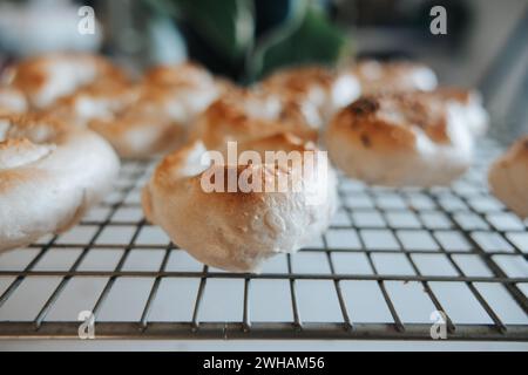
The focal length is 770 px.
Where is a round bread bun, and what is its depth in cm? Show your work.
Pixel: (241, 209)
Edges: (144, 206), (334, 204)
Span in pixels = sqrt((334 - 144)**2 + (206 - 204)**2) = 190 px
Actual span ~ 10.6 cm
Distance from the camera = focal length * actual span / span in pixels = 770 * 10.6 / 190 = 43.0 cm
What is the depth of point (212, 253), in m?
0.426
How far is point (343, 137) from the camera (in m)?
0.530
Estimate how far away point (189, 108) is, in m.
0.588
